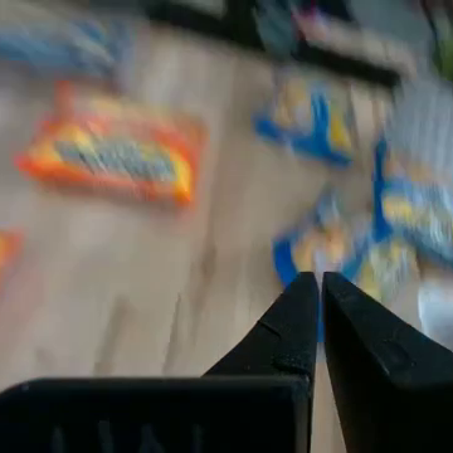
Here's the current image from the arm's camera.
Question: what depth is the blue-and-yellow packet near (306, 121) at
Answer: Approximately 45.4 centimeters.

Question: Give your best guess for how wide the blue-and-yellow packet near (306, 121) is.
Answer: Approximately 10.1 centimeters.

